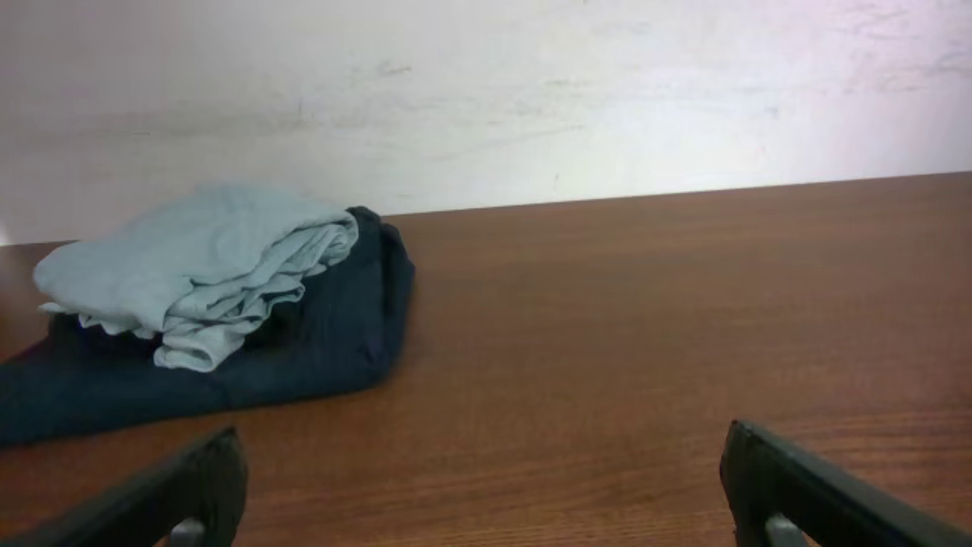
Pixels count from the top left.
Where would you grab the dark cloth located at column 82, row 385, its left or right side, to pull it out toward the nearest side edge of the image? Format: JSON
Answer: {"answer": "left"}
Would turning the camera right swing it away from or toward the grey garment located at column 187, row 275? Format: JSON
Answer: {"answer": "away from"}
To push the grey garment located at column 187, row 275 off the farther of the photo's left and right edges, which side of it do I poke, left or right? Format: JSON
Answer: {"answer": "left"}
